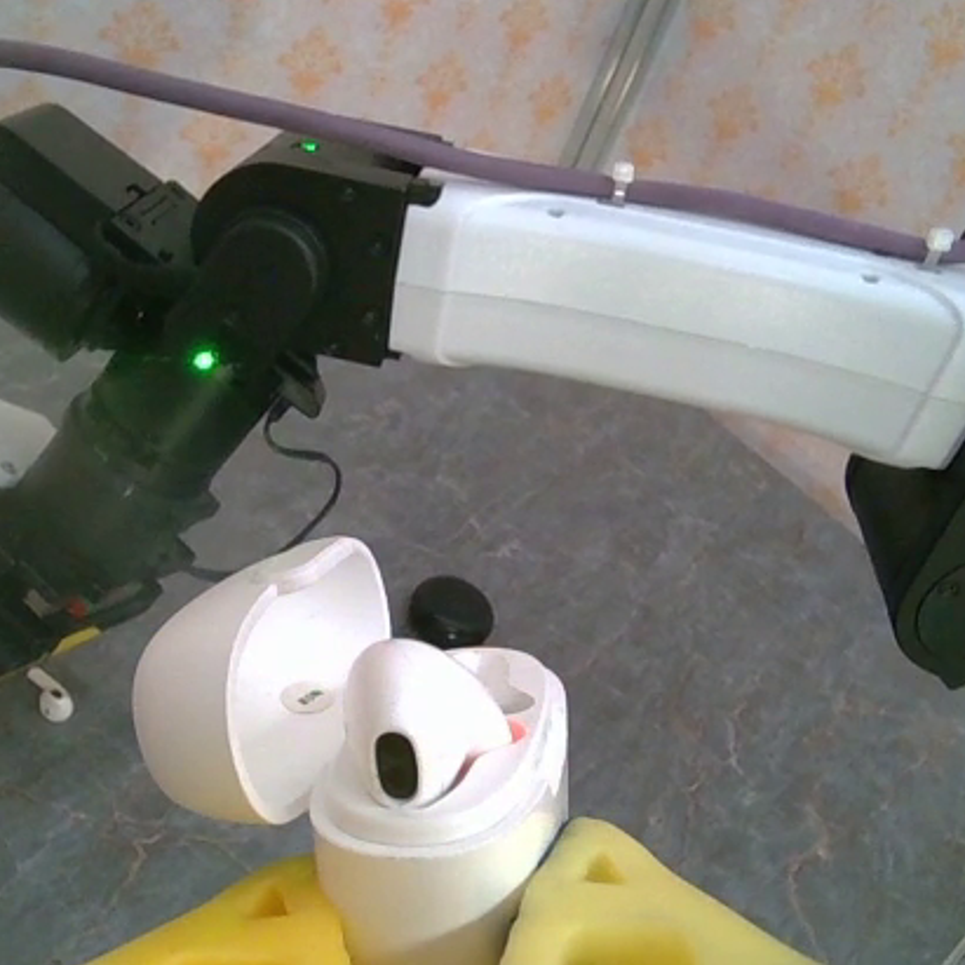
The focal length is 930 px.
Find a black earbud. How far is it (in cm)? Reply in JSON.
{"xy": [451, 609], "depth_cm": 52.2}
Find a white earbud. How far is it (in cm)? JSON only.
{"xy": [409, 740], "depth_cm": 7.6}
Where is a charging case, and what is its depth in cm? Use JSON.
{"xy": [435, 848], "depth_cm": 7.4}
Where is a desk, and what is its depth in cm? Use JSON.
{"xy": [731, 733], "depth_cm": 55.2}
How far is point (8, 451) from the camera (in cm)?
35.8
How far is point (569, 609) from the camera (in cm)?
58.8
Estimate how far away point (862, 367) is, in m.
0.270
